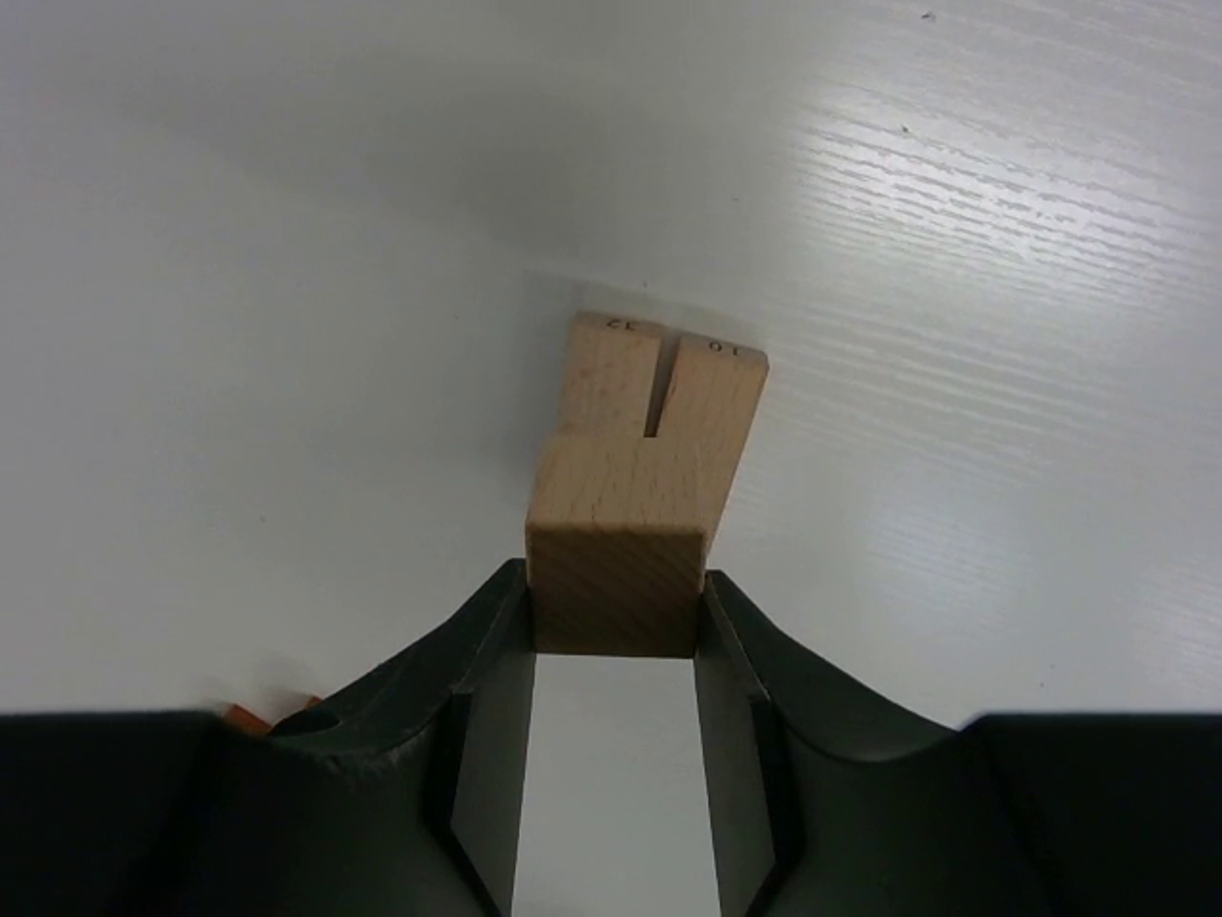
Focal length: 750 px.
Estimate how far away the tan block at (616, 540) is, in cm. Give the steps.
True size ≈ 3.9 cm
Edges: (616, 436), (616, 654)
Size in the image = 654 − 436 = 218 px
Distance from the camera = focal length × true size ÷ size in the image = 750 × 3.9 ÷ 218 = 13.4 cm
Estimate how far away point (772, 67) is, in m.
0.176
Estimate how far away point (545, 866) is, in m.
0.321
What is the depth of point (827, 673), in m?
0.089
